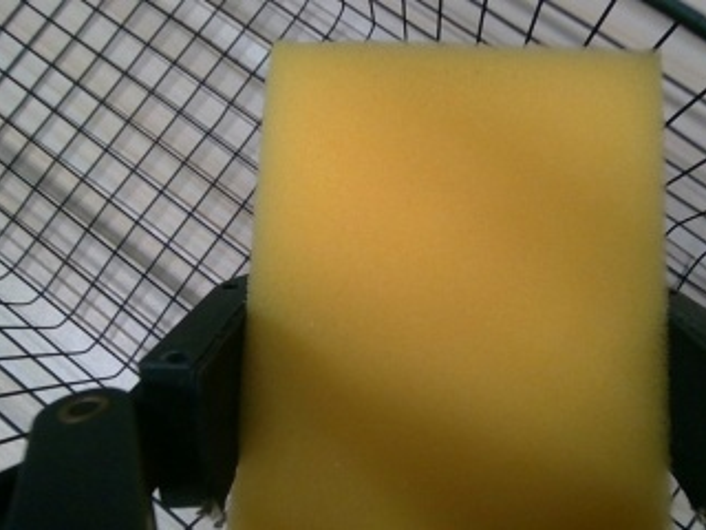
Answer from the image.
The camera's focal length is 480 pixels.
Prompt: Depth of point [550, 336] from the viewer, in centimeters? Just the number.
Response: 7

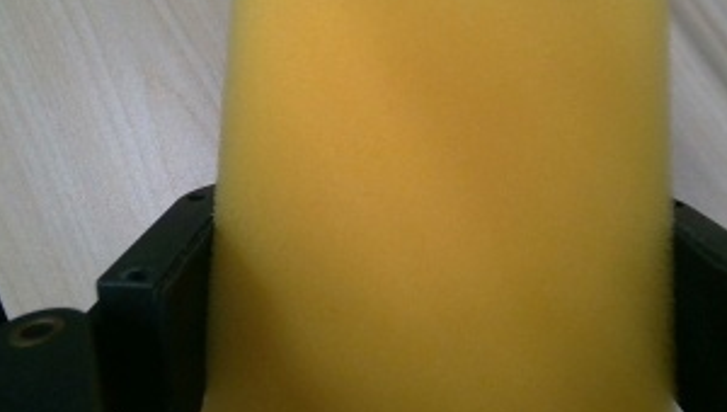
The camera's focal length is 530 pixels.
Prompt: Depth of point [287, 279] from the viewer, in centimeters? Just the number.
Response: 7

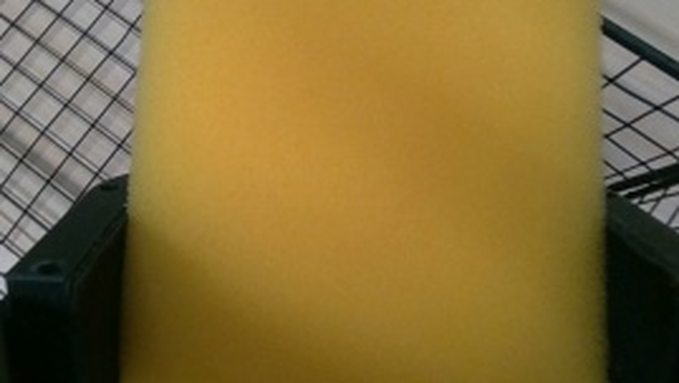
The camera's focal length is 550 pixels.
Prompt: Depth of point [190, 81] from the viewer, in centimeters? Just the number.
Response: 7

